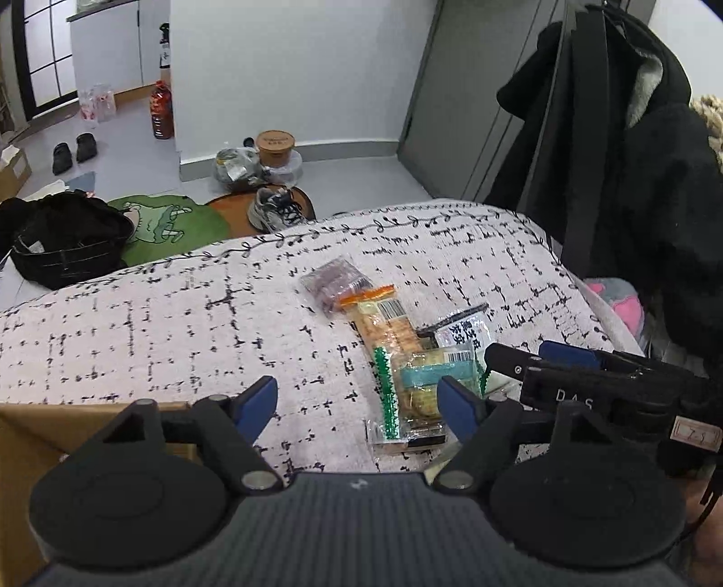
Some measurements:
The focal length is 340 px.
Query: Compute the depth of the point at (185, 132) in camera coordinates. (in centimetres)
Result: 100.0 cm
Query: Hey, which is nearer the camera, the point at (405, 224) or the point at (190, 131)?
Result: the point at (405, 224)
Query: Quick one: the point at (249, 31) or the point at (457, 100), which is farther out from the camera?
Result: the point at (457, 100)
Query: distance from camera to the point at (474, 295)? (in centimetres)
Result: 32.5 cm
